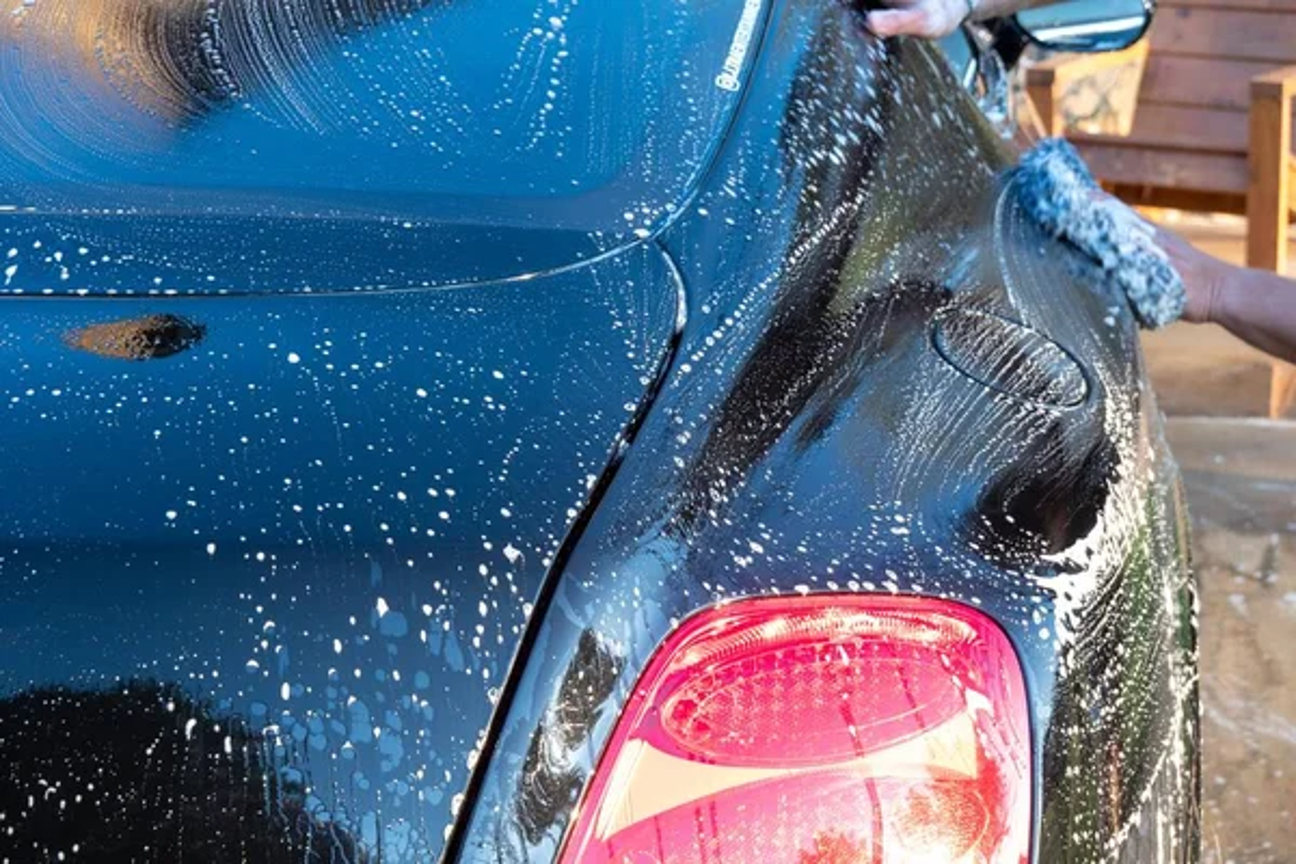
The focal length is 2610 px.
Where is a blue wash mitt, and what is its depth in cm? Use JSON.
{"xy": [1100, 230], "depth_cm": 255.8}
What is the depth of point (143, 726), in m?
1.708
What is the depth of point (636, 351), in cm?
193.2
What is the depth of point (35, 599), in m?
1.723
